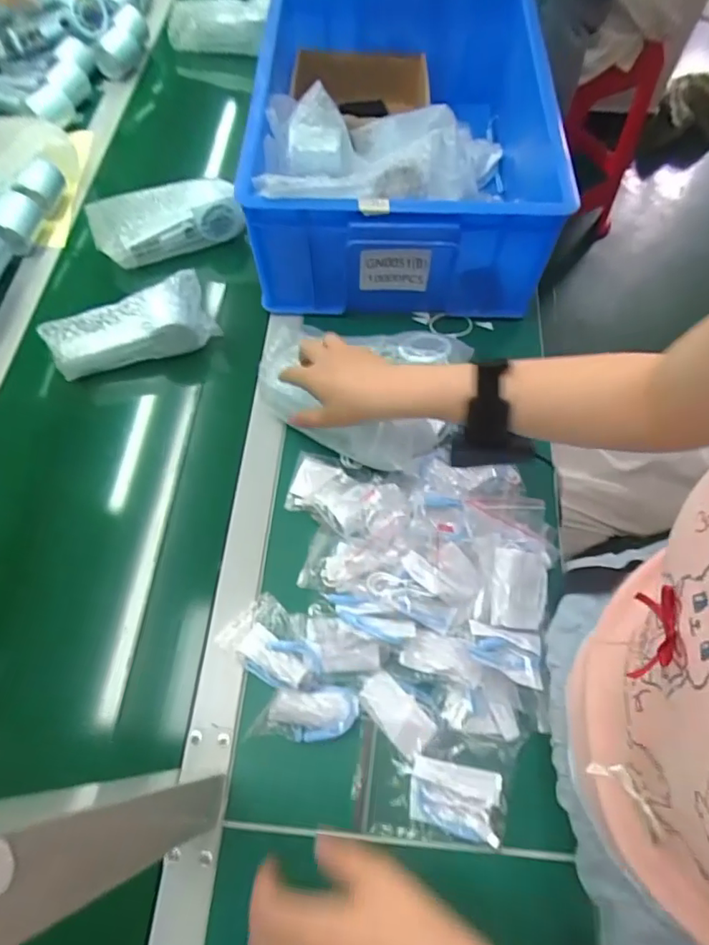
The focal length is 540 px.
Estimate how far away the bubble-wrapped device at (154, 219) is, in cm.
69.8
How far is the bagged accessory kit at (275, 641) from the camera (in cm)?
49.4
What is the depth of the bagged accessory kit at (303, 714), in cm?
46.2
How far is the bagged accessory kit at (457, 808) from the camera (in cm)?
43.8
